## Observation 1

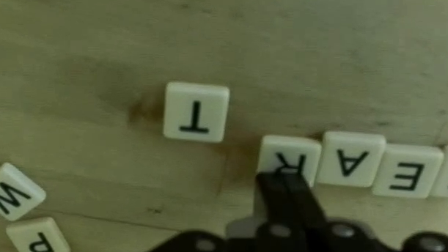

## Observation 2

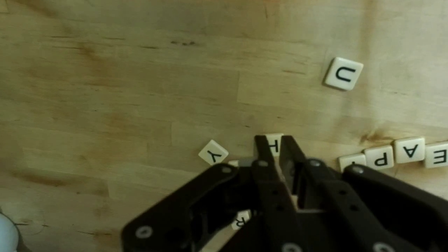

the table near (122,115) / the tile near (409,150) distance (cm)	22.2
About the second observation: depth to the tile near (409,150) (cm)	18.7
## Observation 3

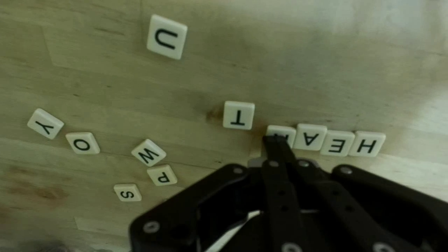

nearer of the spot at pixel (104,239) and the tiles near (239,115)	tiles near (239,115)
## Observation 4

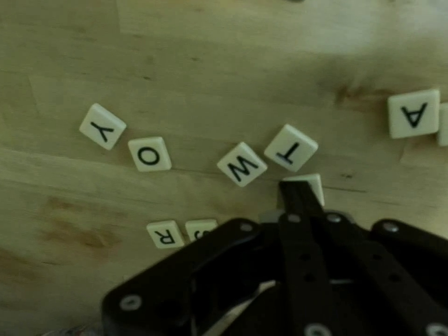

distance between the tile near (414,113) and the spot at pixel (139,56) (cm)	12.0
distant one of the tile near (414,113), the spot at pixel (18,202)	spot at pixel (18,202)
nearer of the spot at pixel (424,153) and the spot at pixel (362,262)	spot at pixel (362,262)
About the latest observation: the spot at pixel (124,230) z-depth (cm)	21.7
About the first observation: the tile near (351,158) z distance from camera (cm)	17.3
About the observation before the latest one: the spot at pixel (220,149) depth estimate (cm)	18.5
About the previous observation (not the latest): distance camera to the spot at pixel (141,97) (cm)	16.3
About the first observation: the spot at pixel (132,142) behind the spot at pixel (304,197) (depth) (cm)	2.4
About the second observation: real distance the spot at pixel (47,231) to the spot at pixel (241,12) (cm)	31.0
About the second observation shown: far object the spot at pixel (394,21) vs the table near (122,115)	table near (122,115)
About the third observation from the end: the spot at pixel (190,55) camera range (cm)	18.3
